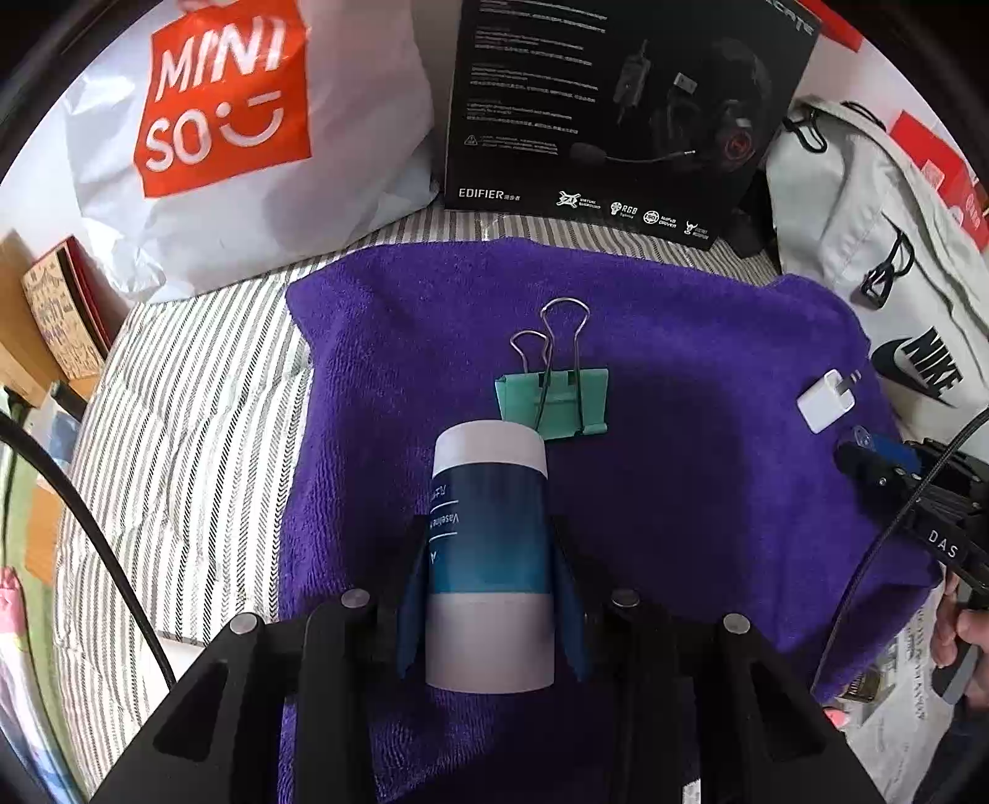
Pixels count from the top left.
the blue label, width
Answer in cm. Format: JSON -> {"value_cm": 3.2}
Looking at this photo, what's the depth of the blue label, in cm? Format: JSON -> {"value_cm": 9.3}
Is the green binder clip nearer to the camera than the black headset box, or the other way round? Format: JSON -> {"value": "green binder clip"}
